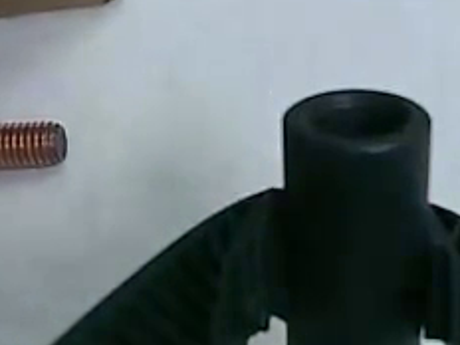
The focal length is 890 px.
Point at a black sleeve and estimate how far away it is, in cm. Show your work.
Position in the image: (353, 187)
Endpoints: (266, 240), (447, 240)
Apparent size = 447 − 266 = 181 px
True size ≈ 2.4 cm
Distance = focal length × true size ÷ apparent size = 890 × 2.4 ÷ 181 = 11.8 cm
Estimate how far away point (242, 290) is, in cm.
10.9
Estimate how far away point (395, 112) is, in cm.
12.0
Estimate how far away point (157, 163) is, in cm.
18.6
